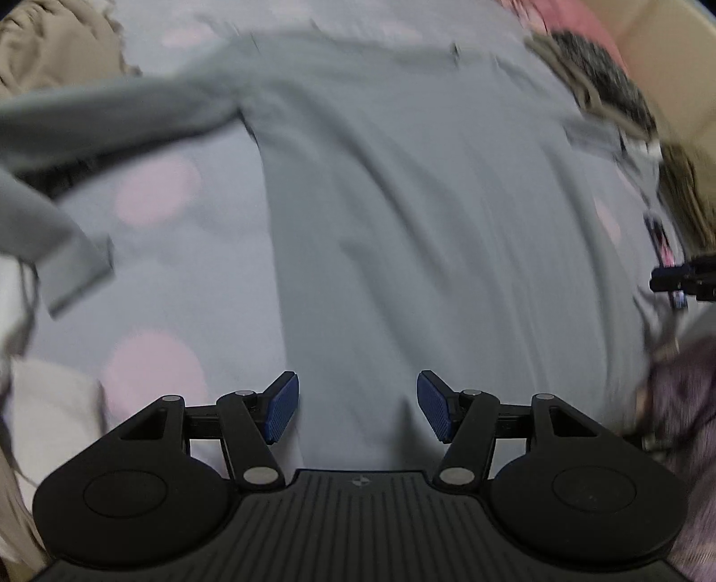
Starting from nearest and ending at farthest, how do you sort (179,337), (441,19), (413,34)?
(179,337)
(413,34)
(441,19)

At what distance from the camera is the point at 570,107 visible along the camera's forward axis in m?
0.432

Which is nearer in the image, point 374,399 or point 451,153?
point 374,399

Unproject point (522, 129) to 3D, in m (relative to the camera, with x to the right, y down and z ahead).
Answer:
(0.199, -0.217, 0.344)

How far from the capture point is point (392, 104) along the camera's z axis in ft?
0.946

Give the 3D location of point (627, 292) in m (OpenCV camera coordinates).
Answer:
(0.297, -0.012, 0.290)

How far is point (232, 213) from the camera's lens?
0.220m

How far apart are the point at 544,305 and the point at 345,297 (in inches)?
6.46

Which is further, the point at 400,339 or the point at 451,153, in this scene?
the point at 451,153

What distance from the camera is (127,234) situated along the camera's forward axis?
19.7cm

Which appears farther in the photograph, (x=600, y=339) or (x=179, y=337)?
(x=600, y=339)

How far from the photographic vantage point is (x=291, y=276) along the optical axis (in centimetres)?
21.5

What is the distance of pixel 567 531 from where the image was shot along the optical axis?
0.039 m

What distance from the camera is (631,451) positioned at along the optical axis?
5.5cm

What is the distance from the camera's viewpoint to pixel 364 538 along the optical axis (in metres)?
0.045

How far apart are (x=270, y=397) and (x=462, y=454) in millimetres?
65

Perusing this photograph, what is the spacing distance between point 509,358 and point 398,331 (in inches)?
3.38

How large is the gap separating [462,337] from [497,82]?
405 millimetres

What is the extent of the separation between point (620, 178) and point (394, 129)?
39.0cm

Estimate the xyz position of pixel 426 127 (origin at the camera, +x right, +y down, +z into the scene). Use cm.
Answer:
(6.2, -16.8, 28.8)

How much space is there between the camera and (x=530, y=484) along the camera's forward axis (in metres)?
0.053

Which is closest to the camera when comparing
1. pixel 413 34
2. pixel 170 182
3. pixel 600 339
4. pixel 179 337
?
pixel 179 337
